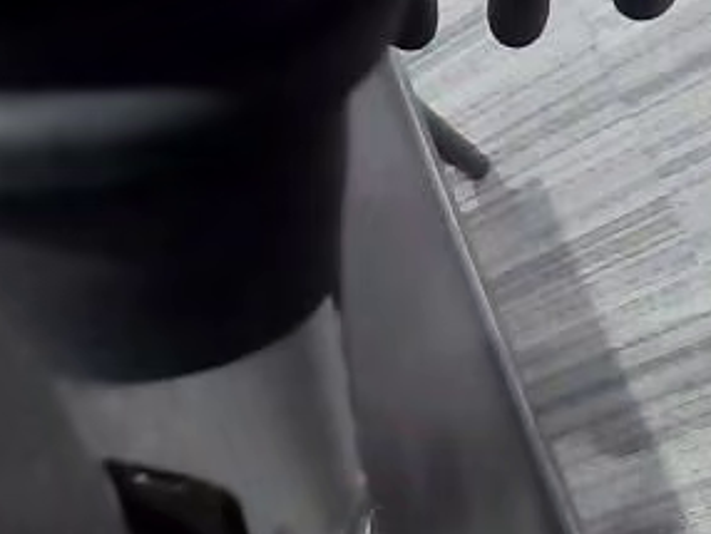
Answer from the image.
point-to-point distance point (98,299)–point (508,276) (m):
0.643
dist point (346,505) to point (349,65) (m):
0.054
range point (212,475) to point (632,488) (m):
0.601
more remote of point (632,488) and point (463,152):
point (463,152)
